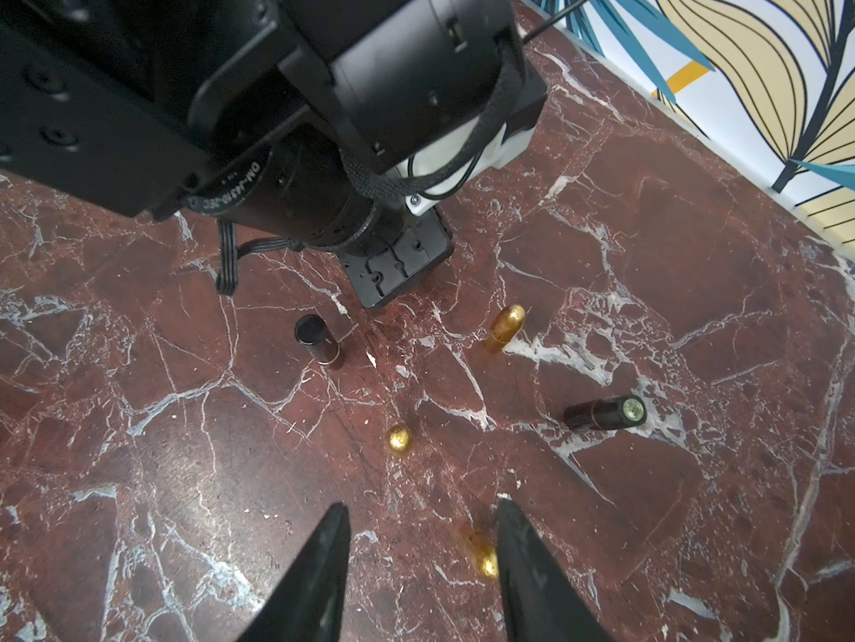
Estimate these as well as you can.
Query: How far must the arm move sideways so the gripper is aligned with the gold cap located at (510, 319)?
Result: Lining my fingers up with the gold cap located at (510, 319) takes a sideways move of 5.9 cm right.
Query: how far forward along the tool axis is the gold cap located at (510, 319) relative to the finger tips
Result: In the pointing direction, the distance still to close between the jaws and the gold cap located at (510, 319) is 15.8 cm.
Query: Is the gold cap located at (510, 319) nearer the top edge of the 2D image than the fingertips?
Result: Yes.
